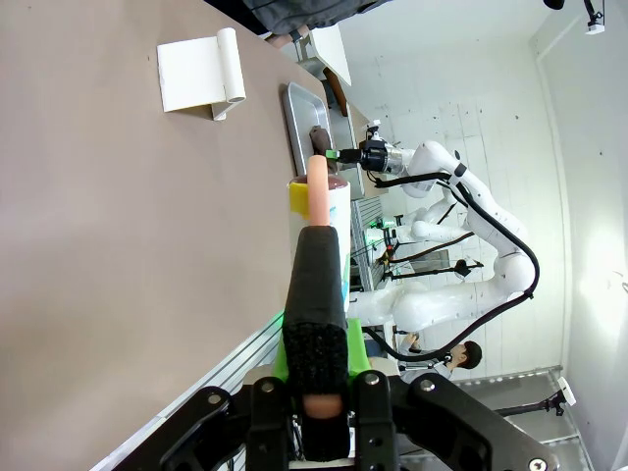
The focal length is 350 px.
Q1. So how far away from us is pixel (548, 39) in this picture (m)?
A1. 2.53 m

Q2. Is pixel (399, 277) further away from the camera than pixel (224, 117)?
A2. yep

Q3. pixel (500, 129) vs pixel (424, 17), which is further away
A3. pixel (500, 129)

Q4. Given 0.1 m, is pixel (165, 441) nearer the camera than that?
A4. yep

Q5. What's the camera's distance to pixel (590, 292) (m)?
A5. 2.73 m

